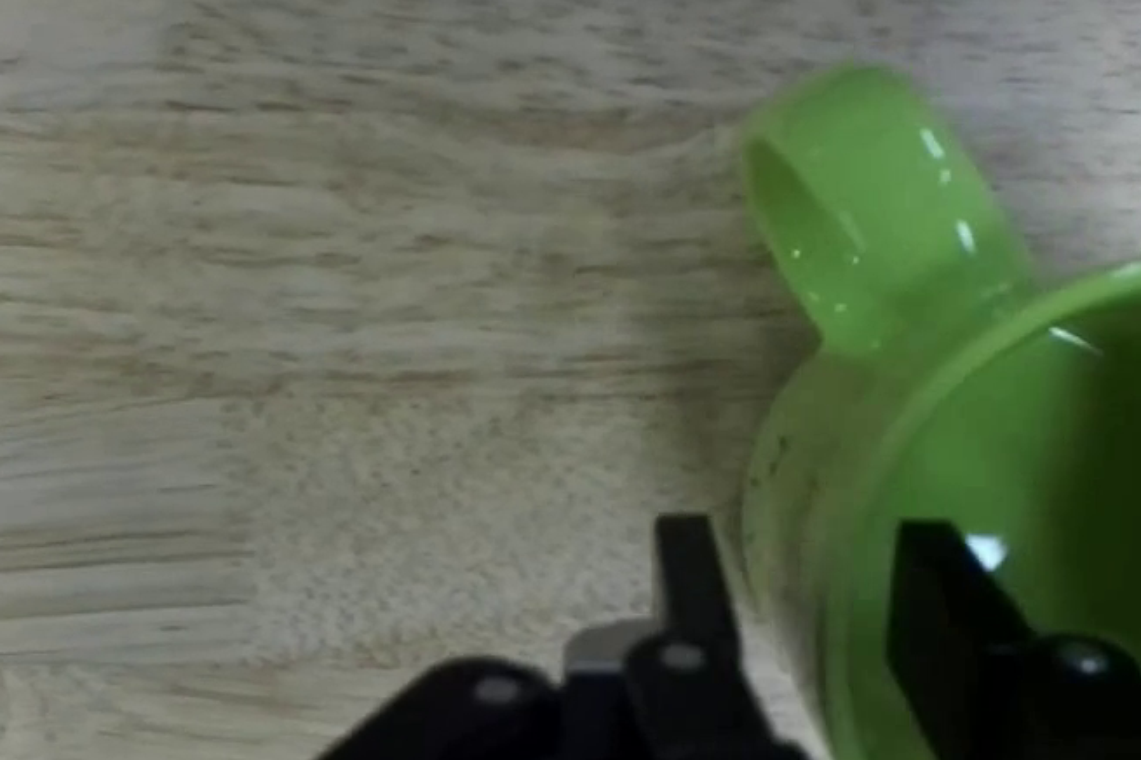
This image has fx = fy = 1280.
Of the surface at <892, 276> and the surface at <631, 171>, the surface at <631, 171> is lower.
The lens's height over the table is 9 inches.
